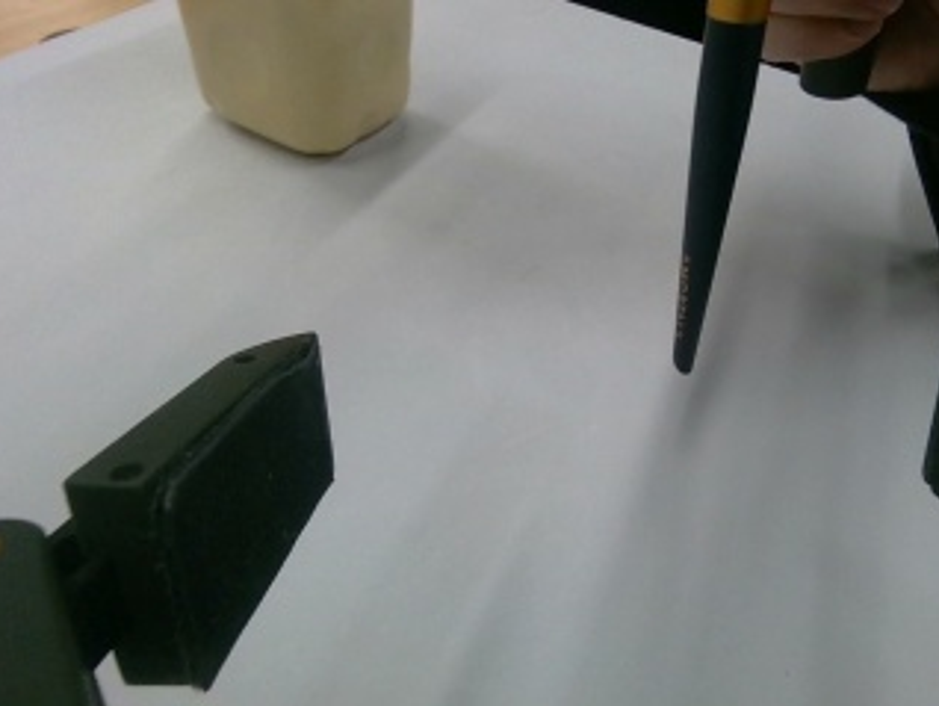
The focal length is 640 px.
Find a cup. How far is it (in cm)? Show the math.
Position in the image: (299, 69)
Edges: (199, 78), (408, 78)
Size in pixels = 408 - 199 = 209 px
Actual size ~ 9.7 cm
Distance = focal length * actual size / size in pixels = 640 * 9.7 / 209 = 29.7 cm
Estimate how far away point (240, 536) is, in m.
0.07
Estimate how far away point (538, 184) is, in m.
0.34
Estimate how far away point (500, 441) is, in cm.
23.1
